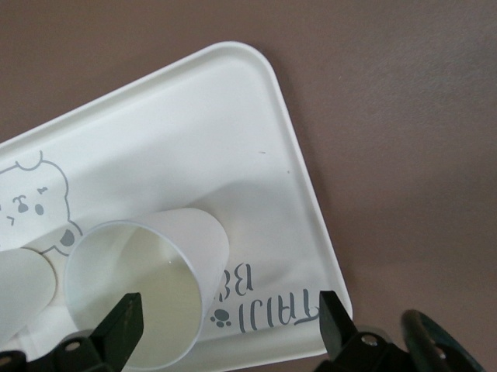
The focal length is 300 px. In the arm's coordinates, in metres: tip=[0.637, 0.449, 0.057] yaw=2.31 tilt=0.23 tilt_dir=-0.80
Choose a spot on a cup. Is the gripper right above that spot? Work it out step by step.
Cup: at (168, 256)
Going straight down, the gripper lands at: (252, 259)
Error right in the picture ~ -0.064 m
Error up in the picture ~ 0.000 m
Picture right, in the arm's axes = (cos(yaw), sin(yaw)) = (cos(2.31), sin(2.31)) = (-0.674, 0.739)
Picture up, in the arm's axes = (-sin(yaw), cos(yaw)) = (-0.739, -0.674)
Move = error right * picture right + error up * picture up = -0.064 * (-0.674, 0.739) + 0.000 * (-0.739, -0.674) = (0.043, -0.047) m
Target = tip + move = (0.637, 0.449) + (0.043, -0.047) = (0.680, 0.402) m
Distance to move = sqrt(0.043**2 + (-0.047)**2) = 0.064 m
Lined up (within 0.02 m)? 0.064 >= 0.02, so no
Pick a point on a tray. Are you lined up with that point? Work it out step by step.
Tray: at (197, 135)
Going straight down, the gripper lands at: (252, 259)
Error right in the picture ~ -0.038 m
Error up in the picture ~ 0.090 m
Picture right, in the arm's axes = (cos(yaw), sin(yaw)) = (cos(2.31), sin(2.31)) = (-0.674, 0.739)
Picture up, in the arm's axes = (-sin(yaw), cos(yaw)) = (-0.739, -0.674)
Move = error right * picture right + error up * picture up = -0.038 * (-0.674, 0.739) + 0.090 * (-0.739, -0.674) = (-0.041, -0.089) m
Target = tip + move = (0.637, 0.449) + (-0.041, -0.089) = (0.596, 0.360) m
Distance to move = sqrt((-0.041)**2 + (-0.089)**2) = 0.098 m
Lined up (within 0.02 m)? 0.098 >= 0.02, so no
